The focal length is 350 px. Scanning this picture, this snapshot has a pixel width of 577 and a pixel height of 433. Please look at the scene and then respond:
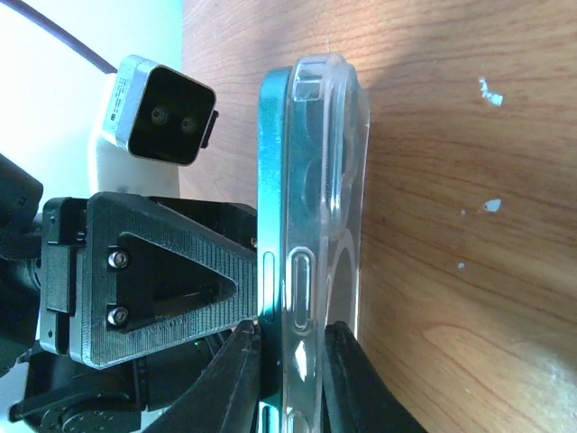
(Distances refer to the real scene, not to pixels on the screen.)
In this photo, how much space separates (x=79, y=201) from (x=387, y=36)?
0.452 feet

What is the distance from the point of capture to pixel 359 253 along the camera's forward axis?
15.1 centimetres

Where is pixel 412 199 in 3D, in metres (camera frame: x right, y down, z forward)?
(0.044, -0.005, 0.125)

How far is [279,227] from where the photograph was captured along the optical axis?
8.0 cm

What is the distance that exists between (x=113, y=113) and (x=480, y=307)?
16.6 cm

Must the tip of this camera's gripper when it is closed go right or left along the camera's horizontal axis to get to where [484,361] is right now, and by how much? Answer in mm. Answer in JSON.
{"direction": "right", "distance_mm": 57}

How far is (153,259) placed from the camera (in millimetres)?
139

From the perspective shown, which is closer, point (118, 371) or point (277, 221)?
point (277, 221)

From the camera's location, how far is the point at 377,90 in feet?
0.46

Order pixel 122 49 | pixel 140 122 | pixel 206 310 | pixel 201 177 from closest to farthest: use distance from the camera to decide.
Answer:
pixel 206 310
pixel 140 122
pixel 201 177
pixel 122 49

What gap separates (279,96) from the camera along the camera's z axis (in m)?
0.08

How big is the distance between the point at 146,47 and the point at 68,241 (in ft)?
1.55

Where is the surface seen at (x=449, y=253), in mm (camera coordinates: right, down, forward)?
(52, 13, 113)

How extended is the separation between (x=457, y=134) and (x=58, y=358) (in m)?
0.33

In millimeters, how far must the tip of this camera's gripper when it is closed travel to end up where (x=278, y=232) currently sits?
33

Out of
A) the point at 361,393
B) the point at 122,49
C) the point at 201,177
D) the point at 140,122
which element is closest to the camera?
the point at 361,393

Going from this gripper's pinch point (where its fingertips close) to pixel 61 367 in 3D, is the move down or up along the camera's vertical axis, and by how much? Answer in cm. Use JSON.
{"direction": "down", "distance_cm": 9.1}

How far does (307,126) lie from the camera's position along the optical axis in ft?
0.26

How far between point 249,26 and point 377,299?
214 mm

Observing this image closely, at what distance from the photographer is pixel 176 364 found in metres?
0.32

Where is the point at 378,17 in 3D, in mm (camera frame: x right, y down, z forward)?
(35, -77, 137)

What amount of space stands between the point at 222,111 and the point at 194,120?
0.15 metres

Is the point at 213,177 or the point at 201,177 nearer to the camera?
the point at 213,177

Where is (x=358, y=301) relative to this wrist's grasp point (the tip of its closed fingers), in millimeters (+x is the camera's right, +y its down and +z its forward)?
(29, 5, 58)

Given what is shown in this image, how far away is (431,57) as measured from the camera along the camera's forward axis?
116mm

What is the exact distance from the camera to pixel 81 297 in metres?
0.13

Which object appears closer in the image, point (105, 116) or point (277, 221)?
point (277, 221)
